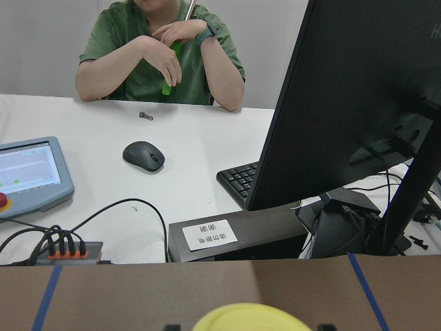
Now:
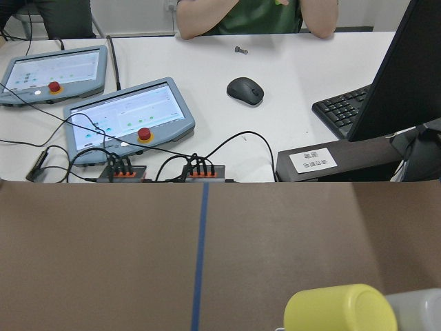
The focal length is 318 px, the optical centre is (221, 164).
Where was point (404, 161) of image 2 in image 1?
[311, 234]
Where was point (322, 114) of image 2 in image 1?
[227, 184]
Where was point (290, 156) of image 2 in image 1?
[183, 229]
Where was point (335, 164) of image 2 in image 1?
[235, 239]
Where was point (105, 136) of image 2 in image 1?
out of view
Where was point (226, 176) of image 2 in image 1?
[101, 257]
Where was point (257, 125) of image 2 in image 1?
[153, 193]
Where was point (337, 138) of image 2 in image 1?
[240, 209]
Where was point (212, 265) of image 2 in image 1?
out of view
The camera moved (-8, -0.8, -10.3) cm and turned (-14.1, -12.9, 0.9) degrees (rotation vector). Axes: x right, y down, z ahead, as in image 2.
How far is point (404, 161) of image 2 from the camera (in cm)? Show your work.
Match in image 1: (311, 234)
Lens distortion: small
With the camera's turn undone = (311, 234) rotated by (14.1, 12.9, -0.9) degrees = (393, 155)
Shift in x = 393 - 404 = -11 px
Pixels from centre = 393 - 221 = 172 px
Depth = (focal length * move right - pixels from centre * move ahead) / shift = (318 * (-8) - 172 * (-10.3)) / (-11) = (-2544 - (-1771.6)) / (-11) = -772.4 / (-11) = 70.2 cm
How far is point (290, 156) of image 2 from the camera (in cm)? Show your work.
Match in image 1: (183, 229)
Lens distortion: small
With the camera's turn undone = (183, 229) rotated by (14.1, 12.9, -0.9) degrees = (256, 150)
Shift in x = 256 - 290 = -34 px
Pixels from centre = 256 - 221 = 35 px
Depth = (focal length * move right - pixels from centre * move ahead) / shift = (318 * (-8) - 35 * (-10.3)) / (-34) = (-2544 - (-360.5)) / (-34) = -2183.5 / (-34) = 64.2 cm
